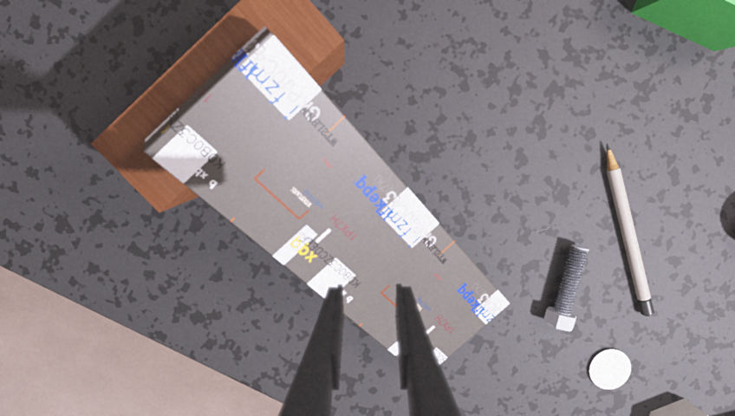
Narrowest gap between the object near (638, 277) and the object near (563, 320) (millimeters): 23
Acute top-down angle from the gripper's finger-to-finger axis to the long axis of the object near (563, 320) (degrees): 77
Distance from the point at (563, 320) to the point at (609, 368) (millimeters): 51
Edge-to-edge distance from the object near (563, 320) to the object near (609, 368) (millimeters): 27
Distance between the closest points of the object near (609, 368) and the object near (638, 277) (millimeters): 25
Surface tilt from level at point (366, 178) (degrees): 25
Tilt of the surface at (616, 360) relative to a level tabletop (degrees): 0
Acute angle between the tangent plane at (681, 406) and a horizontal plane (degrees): 90
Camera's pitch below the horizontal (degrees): 82
